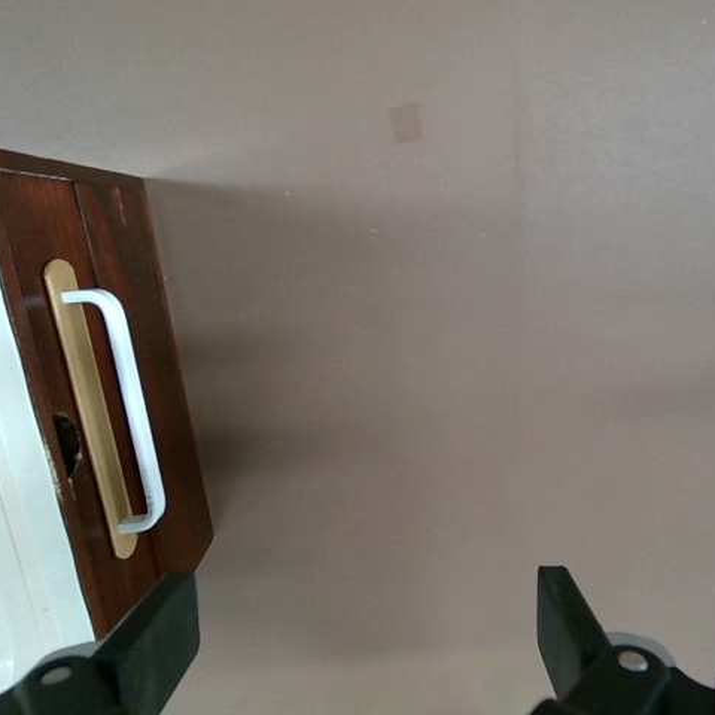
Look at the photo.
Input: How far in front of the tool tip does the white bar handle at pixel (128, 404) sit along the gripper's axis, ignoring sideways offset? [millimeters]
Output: The white bar handle at pixel (128, 404) is 222 mm ahead.
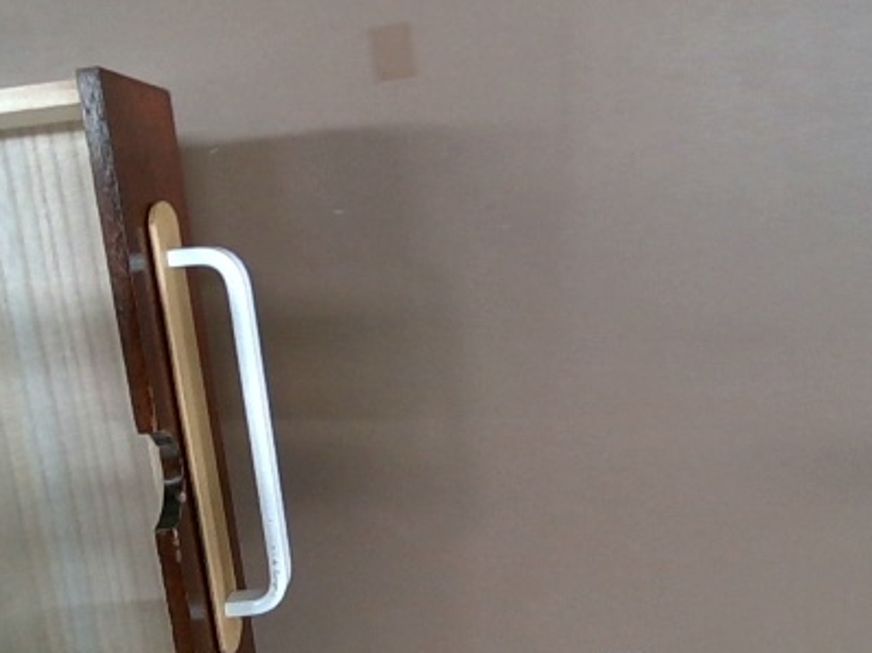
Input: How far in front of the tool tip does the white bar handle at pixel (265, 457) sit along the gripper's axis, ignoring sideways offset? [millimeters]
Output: The white bar handle at pixel (265, 457) is 198 mm ahead.
